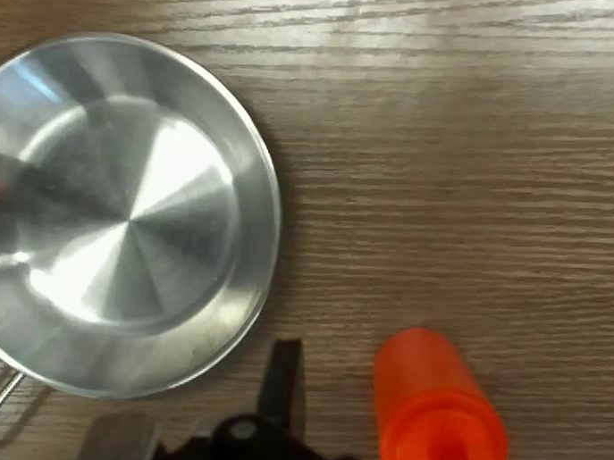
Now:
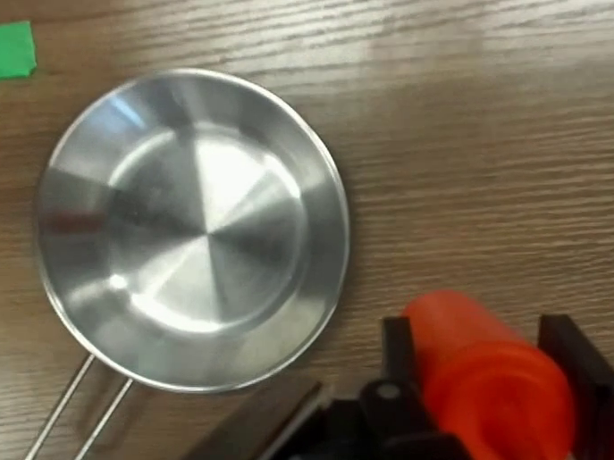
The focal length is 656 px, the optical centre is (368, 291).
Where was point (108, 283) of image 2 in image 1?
[11, 263]
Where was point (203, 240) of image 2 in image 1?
[124, 227]
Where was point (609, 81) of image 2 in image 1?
[594, 98]
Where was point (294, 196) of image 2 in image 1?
[228, 189]
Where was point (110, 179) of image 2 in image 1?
[22, 150]
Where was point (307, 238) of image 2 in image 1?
[237, 237]
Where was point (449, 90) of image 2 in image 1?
[414, 89]
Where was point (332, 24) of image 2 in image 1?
[290, 2]
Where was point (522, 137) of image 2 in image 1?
[490, 150]
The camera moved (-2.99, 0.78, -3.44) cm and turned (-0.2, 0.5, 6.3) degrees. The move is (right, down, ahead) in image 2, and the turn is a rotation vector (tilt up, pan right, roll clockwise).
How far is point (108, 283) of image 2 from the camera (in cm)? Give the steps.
Same point in image 1: (11, 263)
Lens distortion: small
With the camera's turn undone = (11, 263) rotated by (0.2, -0.5, -6.3) degrees = (2, 300)
Parallax in x = 2 - 108 = -106 px
Pixels from centre = 2 - 368 = -366 px
Depth = (focal length * move right - pixels from centre * move ahead) / parallax = (656 * (-2.99) - (-366) * (-3.44)) / (-106) = (-1961.44 - 1259.04) / (-106) = -3220.48 / (-106) = 30.4 cm
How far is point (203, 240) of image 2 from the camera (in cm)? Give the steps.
Same point in image 1: (124, 227)
Lens distortion: small
With the camera's turn undone = (124, 227) rotated by (0.2, -0.5, -6.3) degrees = (112, 252)
Parallax in x = 112 - 203 = -91 px
Pixels from centre = 112 - 368 = -256 px
Depth = (focal length * move right - pixels from centre * move ahead) / parallax = (656 * (-2.99) - (-256) * (-3.44)) / (-91) = (-1961.44 - 880.64) / (-91) = -2842.08 / (-91) = 31.2 cm
